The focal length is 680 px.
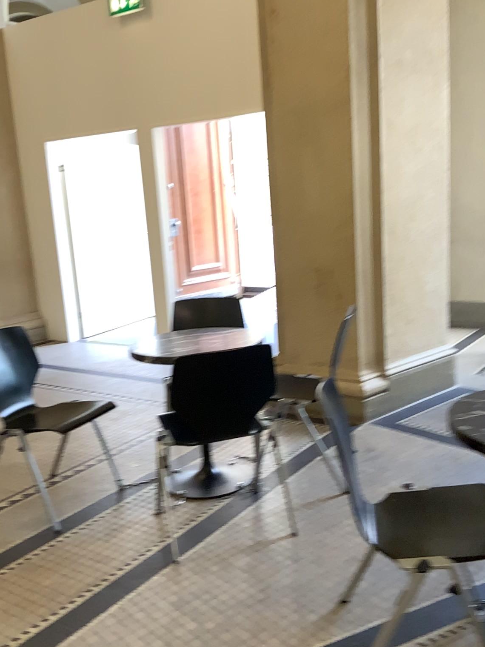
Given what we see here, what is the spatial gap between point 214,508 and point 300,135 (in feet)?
7.35

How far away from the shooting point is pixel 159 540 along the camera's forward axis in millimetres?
2814

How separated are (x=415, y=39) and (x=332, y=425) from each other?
122 inches

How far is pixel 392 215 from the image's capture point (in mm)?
4114

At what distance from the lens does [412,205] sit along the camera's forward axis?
13.8 feet

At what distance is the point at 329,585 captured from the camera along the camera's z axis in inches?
93.6

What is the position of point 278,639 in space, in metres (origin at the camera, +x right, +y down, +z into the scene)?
(0.11, 0.99, 2.12)

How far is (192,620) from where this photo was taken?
2.26m

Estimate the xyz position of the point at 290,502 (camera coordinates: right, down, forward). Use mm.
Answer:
(218, 807, 3054)

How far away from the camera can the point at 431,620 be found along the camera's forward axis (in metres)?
2.16

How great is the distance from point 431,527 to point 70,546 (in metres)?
1.61

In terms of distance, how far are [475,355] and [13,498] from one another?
3.30 m

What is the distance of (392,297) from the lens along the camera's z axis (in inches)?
166

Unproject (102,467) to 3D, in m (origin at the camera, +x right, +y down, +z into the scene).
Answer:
(-0.74, 0.76, 3.62)

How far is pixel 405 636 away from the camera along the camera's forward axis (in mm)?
2086

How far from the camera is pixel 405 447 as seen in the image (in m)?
3.63

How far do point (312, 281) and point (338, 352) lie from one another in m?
0.46

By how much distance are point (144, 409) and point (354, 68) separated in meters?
2.48
